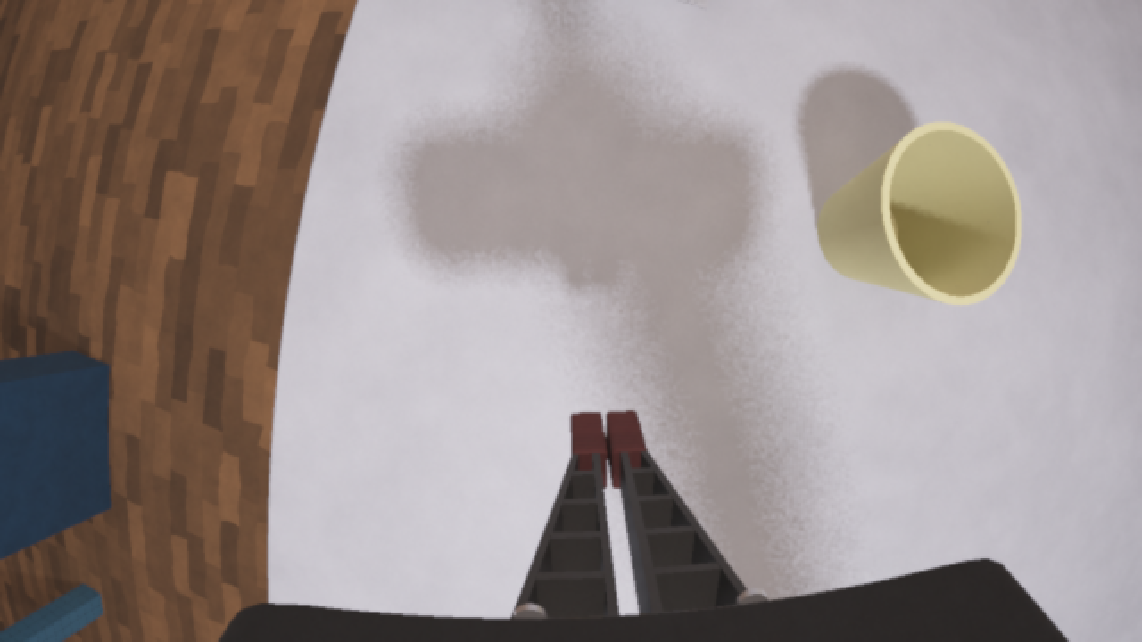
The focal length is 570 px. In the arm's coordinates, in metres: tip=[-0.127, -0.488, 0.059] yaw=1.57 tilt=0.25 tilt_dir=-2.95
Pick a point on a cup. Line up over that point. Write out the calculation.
Cup: at (930, 218)
Where the gripper would land: (600, 382)
Offset right in the picture ≈ 0.152 m
Offset up in the picture ≈ 0.071 m
Picture right, in the arm's axes = (cos(yaw), sin(yaw)) = (cos(1.57), sin(1.57)) = (0.001, 1.000)
Picture up, in the arm's axes = (-sin(yaw), cos(yaw)) = (-1.000, 0.001)
Move = offset right × picture right + offset up × picture up = 0.152 × (0.001, 1.000) + 0.071 × (-1.000, 0.001) = (-0.071, 0.152) m
Goal = tip + move = (-0.127, -0.488) + (-0.071, 0.152) = (-0.198, -0.336) m
Length of the move = √((-0.071)² + 0.152²) = 0.168 m
Lined up before the move (within 0.02 m)? 0.168 ≥ 0.02, so no
